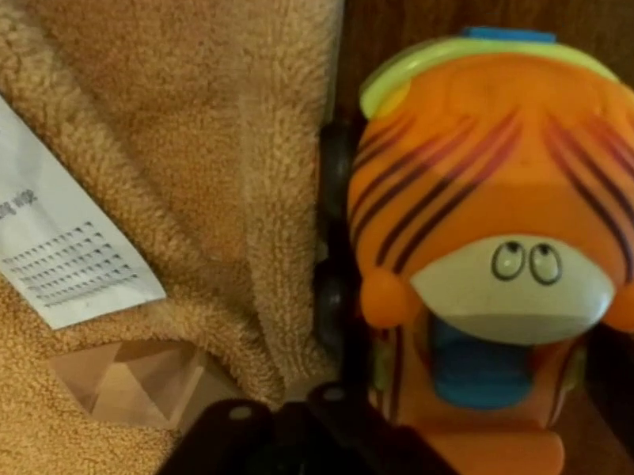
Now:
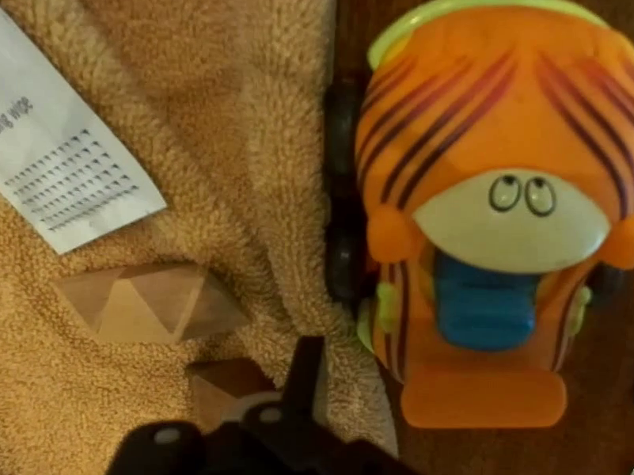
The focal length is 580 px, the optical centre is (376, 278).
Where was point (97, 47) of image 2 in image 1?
[105, 144]
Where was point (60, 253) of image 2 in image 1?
[54, 328]
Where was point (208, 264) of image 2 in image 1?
[205, 348]
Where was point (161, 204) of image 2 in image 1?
[161, 294]
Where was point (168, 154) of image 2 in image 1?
[170, 244]
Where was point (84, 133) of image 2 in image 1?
[87, 225]
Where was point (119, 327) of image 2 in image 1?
[111, 409]
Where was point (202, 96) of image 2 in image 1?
[206, 184]
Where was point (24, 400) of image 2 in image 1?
[7, 469]
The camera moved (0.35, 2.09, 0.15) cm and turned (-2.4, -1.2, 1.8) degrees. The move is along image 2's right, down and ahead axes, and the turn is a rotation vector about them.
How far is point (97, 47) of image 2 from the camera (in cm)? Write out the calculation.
In image 1: (105, 144)
Lens distortion: small
Without the rotation = (105, 144) rotated by (2.4, 1.2, -1.8) degrees = (113, 128)
Disparity in y = 128 - 47 = 81 px
Pixels from centre = 128 - 278 = -150 px
Depth = (focal length * move down - pixels from centre * move ahead) / disparity = (580 * 2.09 - (-150) * 0.15) / 81 = (1212.2 - (-22.5)) / 81 = 1234.7 / 81 = 15.2 cm
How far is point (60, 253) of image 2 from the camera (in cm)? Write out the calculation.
In image 1: (54, 328)
Lens distortion: small
Without the rotation = (54, 328) rotated by (2.4, 1.2, -1.8) degrees = (72, 313)
Disparity in y = 313 - 253 = 60 px
Pixels from centre = 313 - 278 = 35 px
Depth = (focal length * move down - pixels from centre * move ahead) / disparity = (580 * 2.09 - 35 * 0.15) / 60 = (1212.2 - 5.25) / 60 = 1206.95 / 60 = 20.1 cm
